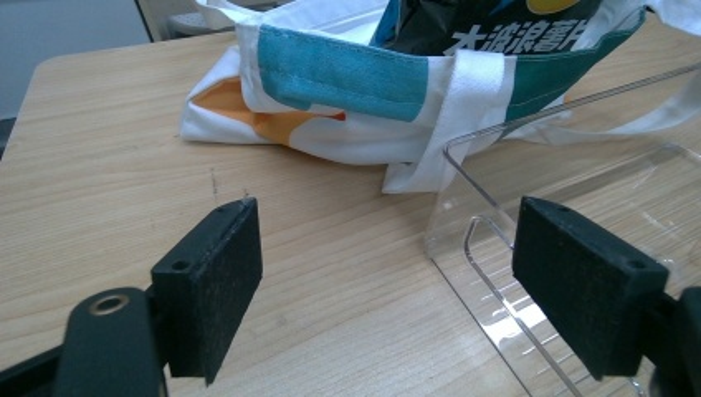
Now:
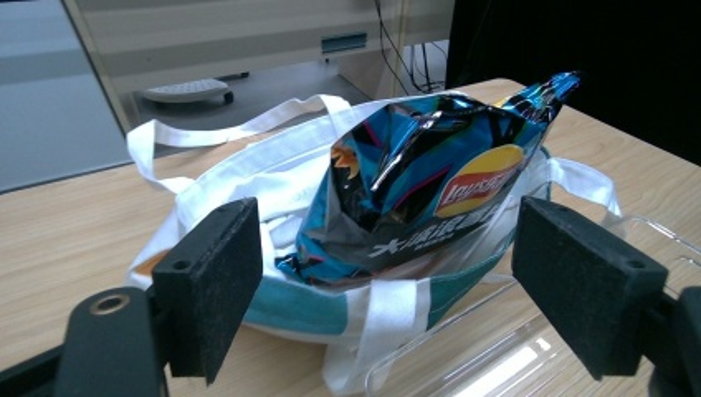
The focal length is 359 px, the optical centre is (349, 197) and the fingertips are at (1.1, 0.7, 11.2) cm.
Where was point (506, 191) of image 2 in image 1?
[597, 1]
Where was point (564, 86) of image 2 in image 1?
out of view
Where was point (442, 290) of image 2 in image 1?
[528, 75]
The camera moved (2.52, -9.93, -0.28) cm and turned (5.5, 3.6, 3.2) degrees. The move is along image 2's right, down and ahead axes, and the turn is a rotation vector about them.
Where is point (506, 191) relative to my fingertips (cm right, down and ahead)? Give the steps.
Match in image 1: (597, 1)
Lens distortion: small
With the camera's turn undone = (597, 1) rotated by (-5.5, -3.6, -3.2) degrees = (545, 38)
Disparity in y = 38 - 191 = -153 px
Pixels from centre = 38 - 197 = -159 px
Depth = (focal length * move down - pixels from centre * move ahead) / disparity = (359 * (-9.93) - (-159) * (-0.28)) / (-153) = (-3564.87 - 44.52) / (-153) = -3609.39 / (-153) = 23.6 cm
Right of the camera = (x - centre x) * depth / focal length = (506 - 349) * 23.6 / 359 = 10.3 cm
Down from the camera = (y - centre y) * depth / focal length = (191 - 197) * 23.6 / 359 = -0.4 cm
Offset = (right, down, depth) - fingertips = (10.3, -0.4, 23.6) - (1.1, 0.7, 11.2) = (9.2, -1.1, 12.4) cm
Would the fingertips close on that exact spot? no
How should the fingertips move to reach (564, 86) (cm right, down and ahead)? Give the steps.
Match in image 1: out of view, so can't triangulate
Depth ~ 20.8 cm
Right of the camera ~ 12.6 cm
Down from the camera ~ -6.5 cm
Offset = (right, down, depth) - fingertips = (12.6, -6.5, 20.8) - (1.1, 0.7, 11.2) = (11.5, -7.2, 9.6) cm
Would the fingertips close on that exact spot? no
